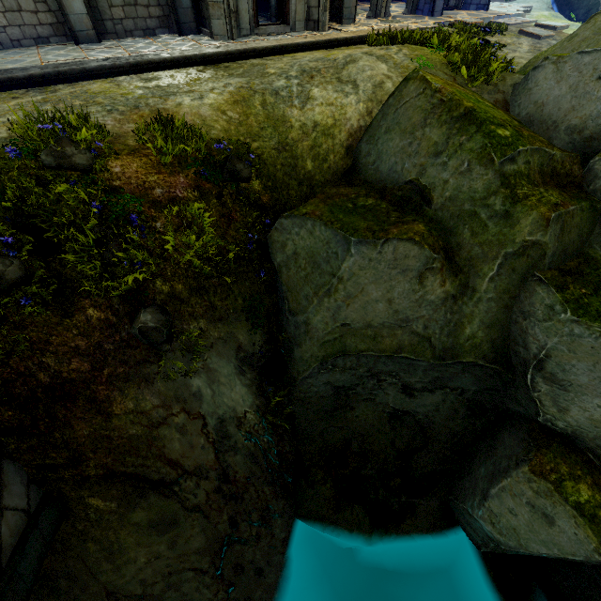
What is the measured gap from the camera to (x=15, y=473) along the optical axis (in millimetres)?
3834

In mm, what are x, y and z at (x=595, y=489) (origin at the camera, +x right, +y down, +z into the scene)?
(4626, 2964, 4707)

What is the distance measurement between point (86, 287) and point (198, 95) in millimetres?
5202

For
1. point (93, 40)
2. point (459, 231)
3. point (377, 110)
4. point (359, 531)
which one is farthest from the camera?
point (93, 40)

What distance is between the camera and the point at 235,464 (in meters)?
6.13

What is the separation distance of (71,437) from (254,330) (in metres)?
3.39

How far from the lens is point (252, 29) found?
10.3 metres

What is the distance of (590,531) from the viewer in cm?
446

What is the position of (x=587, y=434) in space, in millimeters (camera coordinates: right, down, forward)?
(4721, 2202, 4945)

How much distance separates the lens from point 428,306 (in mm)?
5512

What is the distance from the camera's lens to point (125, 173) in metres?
5.21

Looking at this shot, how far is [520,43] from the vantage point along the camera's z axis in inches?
463

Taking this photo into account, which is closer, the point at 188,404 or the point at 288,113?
the point at 188,404

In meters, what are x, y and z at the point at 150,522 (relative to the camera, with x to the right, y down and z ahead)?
(-2.64, 3.92, 5.30)

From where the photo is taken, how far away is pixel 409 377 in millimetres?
6570

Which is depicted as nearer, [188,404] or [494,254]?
[494,254]

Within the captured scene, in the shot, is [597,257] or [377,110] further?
[377,110]

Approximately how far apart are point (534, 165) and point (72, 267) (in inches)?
306

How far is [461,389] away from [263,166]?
6.45m

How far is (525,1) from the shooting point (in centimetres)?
1844

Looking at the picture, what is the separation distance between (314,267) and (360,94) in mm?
4662

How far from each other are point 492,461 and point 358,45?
42.5 feet

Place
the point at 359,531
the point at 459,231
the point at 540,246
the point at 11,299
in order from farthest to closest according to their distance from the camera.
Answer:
1. the point at 359,531
2. the point at 459,231
3. the point at 540,246
4. the point at 11,299
